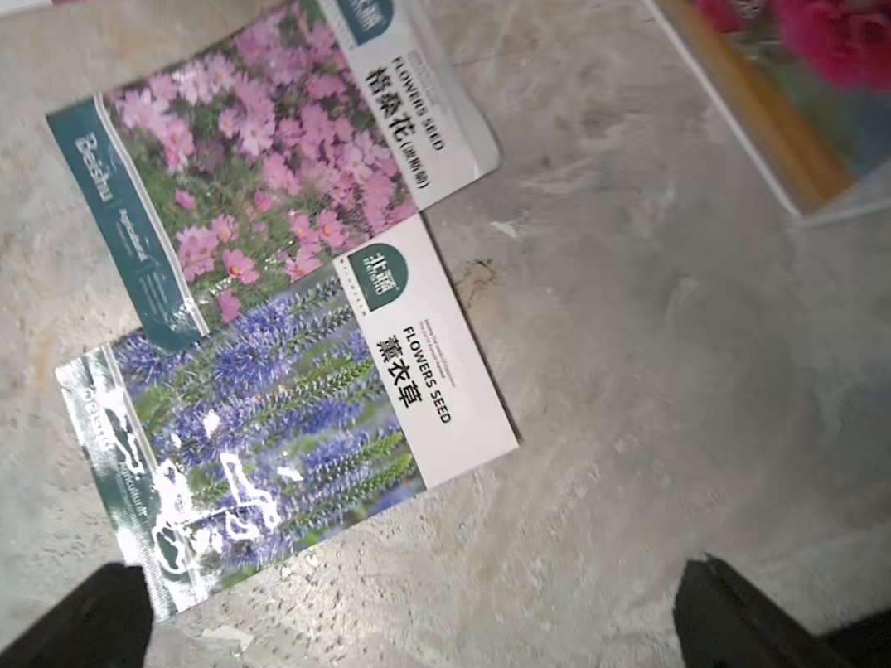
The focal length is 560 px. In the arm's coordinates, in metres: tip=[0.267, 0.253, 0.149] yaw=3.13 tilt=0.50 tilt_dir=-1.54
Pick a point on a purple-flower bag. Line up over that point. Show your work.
Purple-flower bag: at (282, 419)
Going straight down, the gripper lands at: (411, 412)
Gap right in the image ≈ -0.057 m
Gap up in the image ≈ -0.004 m
Image right, in the arm's axes = (cos(yaw), sin(yaw)) = (cos(3.13), sin(3.13)) = (-1.000, 0.012)
Image up, in the arm's axes = (-sin(yaw), cos(yaw)) = (-0.012, -1.000)
Move = gap right × image right + gap up × image up = -0.057 × (-1.000, 0.012) + (-0.004) × (-0.012, -1.000) = (0.057, 0.003) m
New position = tip + move = (0.267, 0.253) + (0.057, 0.003) = (0.324, 0.256) m
Distance to move = √(0.057² + 0.003²) = 0.057 m
Lined up before moving (within 0.02 m)? 0.057 ≥ 0.02, so no
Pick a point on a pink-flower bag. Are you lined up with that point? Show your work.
Pink-flower bag: at (264, 152)
Going straight down, the gripper lands at: (411, 412)
Gap right in the image ≈ -0.064 m
Gap up in the image ≈ 0.105 m
Image right, in the arm's axes = (cos(yaw), sin(yaw)) = (cos(3.13), sin(3.13)) = (-1.000, 0.012)
Image up, in the arm's axes = (-sin(yaw), cos(yaw)) = (-0.012, -1.000)
Move = gap right × image right + gap up × image up = -0.064 × (-1.000, 0.012) + 0.105 × (-0.012, -1.000) = (0.063, -0.106) m
New position = tip + move = (0.267, 0.253) + (0.063, -0.106) = (0.330, 0.147) m
Distance to move = √(0.063² + (-0.106)²) = 0.123 m
Lined up (within 0.02 m)? 0.123 ≥ 0.02, so no
